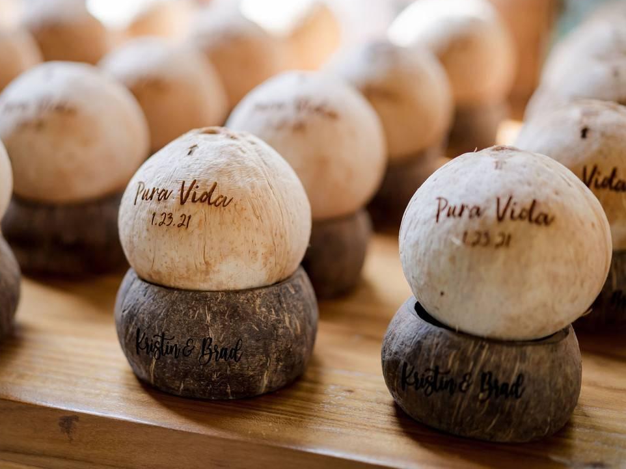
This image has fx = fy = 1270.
Prompt: how wide is the stacked coconut at 496,294, more than 19 centimetres? Reply YES or NO.
Response: NO

Prompt: how long the brown coconut shell base at 217,336 in real life
Response: approx. 12.2 centimetres

Prompt: dist the brown coconut shell base at 217,336 to the stacked coconut at 496,294?
Response: approx. 17.4 centimetres

Prompt: what length is the stacked coconut at 496,294
Response: approx. 16.7 centimetres

